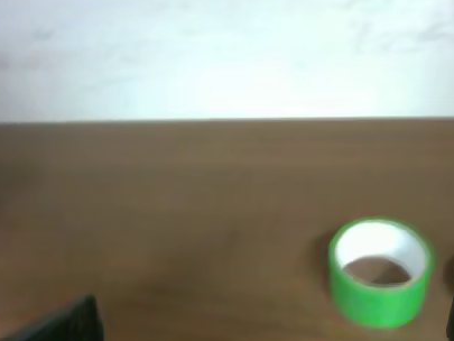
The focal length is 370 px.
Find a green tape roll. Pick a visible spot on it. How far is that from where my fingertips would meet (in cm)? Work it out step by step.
Where the fingertips would meet: pixel (277, 313), depth ≈ 9.5 cm
Green tape roll: pixel (379, 305), depth ≈ 30.2 cm
Ahead = object depth - fingertip depth = 30.2 - 9.5 = 20.7 cm
Right of the fingertips ≈ 8.5 cm
Down from the fingertips ≈ 7.0 cm
Straight-line distance = sqrt(ahead^2 + right^2 + down^2) = sqrt(20.7^2 + 8.5^2 + 7.0^2) = 23.4 cm
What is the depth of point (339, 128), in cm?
60.3
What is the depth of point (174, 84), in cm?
64.8
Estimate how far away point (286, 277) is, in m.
0.372
